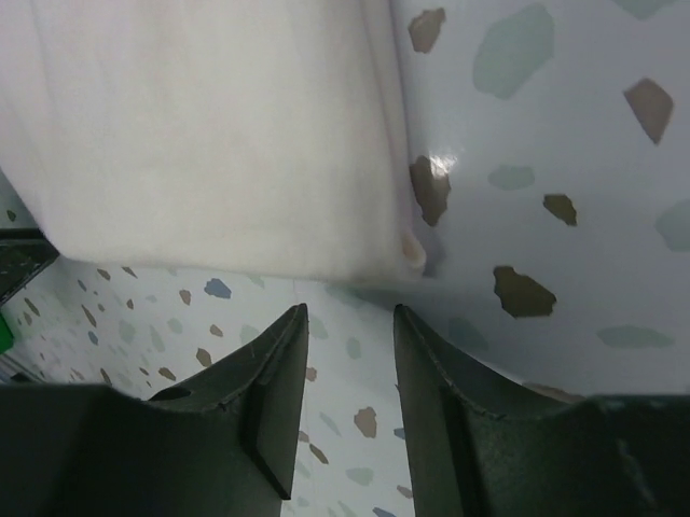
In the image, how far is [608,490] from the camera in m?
0.031

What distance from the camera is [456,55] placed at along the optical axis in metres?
0.104

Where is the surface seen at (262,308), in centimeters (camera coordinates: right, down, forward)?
(-4.1, 2.0, 19.3)

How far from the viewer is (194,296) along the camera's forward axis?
0.219 metres

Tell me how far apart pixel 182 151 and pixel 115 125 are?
0.117 feet

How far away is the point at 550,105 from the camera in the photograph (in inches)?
3.89

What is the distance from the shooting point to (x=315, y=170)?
0.120 meters

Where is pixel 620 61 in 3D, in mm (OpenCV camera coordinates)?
(56, -43, 89)

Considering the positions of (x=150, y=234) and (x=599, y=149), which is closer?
(x=599, y=149)

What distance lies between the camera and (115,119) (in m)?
0.153

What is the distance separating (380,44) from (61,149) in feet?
0.514

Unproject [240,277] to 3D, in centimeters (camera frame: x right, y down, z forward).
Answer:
(-5.1, 0.5, 19.1)

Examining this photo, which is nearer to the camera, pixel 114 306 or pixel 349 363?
pixel 349 363

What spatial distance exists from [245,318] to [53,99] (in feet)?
0.404

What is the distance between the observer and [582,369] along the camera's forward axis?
4.91 inches

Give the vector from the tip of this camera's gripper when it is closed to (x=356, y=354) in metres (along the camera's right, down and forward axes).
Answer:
(0.002, 0.019, 0.024)

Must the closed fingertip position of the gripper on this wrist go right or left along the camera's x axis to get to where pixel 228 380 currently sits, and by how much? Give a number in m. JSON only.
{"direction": "left", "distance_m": 0.023}

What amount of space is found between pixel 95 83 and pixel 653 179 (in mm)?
178

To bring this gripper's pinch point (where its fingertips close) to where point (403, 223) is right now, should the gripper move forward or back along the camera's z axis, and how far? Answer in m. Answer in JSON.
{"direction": "back", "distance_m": 0.027}

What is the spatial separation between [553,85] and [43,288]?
38.2 centimetres

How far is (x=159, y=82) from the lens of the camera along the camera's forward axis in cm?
13.5

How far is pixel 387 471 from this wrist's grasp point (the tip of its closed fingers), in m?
0.096

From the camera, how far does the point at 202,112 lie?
13.1cm

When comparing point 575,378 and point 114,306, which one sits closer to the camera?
point 575,378

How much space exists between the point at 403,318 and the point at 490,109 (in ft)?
0.206

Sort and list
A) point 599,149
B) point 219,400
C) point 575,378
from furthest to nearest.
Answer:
point 575,378, point 599,149, point 219,400

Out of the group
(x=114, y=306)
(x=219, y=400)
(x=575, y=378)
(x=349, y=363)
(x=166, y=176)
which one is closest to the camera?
(x=219, y=400)
